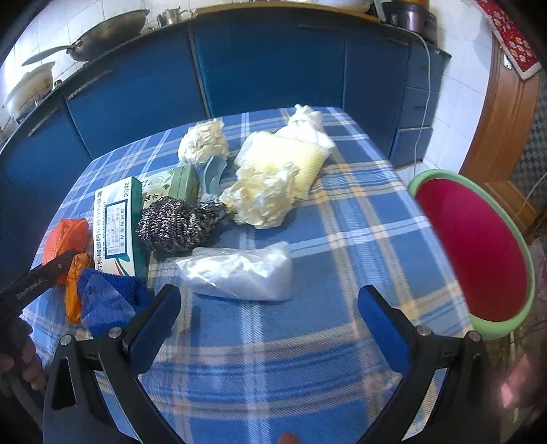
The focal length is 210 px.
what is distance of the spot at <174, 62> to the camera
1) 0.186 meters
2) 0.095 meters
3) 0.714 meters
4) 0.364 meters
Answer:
4)
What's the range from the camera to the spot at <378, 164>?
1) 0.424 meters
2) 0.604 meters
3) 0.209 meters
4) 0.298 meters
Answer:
3)
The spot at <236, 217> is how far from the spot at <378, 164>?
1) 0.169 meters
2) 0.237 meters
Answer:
1)
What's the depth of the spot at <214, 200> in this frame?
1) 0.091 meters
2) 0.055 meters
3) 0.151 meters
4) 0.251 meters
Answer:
3)
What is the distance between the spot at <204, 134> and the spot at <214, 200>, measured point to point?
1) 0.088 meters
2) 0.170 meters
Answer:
1)
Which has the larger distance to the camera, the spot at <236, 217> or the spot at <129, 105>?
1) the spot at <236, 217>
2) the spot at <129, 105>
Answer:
2)
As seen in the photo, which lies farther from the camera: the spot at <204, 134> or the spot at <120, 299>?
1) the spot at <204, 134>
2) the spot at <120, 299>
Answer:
1)
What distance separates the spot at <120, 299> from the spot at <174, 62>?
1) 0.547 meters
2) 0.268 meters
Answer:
1)
